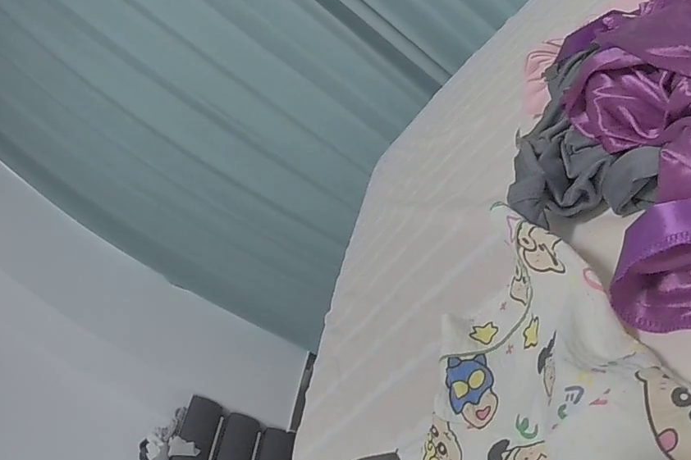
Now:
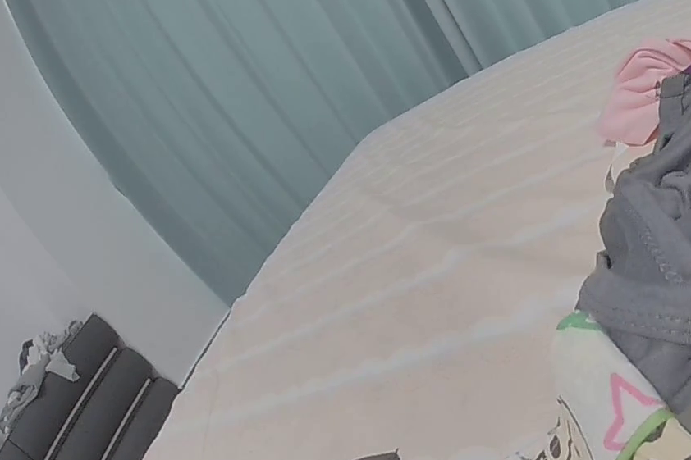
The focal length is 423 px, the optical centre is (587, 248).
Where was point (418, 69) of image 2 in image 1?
[397, 94]
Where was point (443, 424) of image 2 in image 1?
[475, 292]
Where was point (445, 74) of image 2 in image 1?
[420, 89]
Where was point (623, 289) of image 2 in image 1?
[514, 188]
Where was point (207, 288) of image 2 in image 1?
[282, 339]
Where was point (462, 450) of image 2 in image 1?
[485, 297]
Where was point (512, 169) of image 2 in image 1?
[485, 153]
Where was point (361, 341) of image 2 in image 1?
[425, 283]
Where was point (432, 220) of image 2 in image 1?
[446, 203]
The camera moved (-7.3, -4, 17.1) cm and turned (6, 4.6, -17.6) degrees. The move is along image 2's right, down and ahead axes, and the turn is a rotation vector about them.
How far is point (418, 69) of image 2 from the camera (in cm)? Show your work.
In image 1: (397, 94)
Lens distortion: too large to triangulate
Depth by eye: about 121.8 cm
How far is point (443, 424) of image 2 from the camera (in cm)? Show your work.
In image 1: (475, 292)
Lens distortion: too large to triangulate
Depth by eye: about 17.6 cm
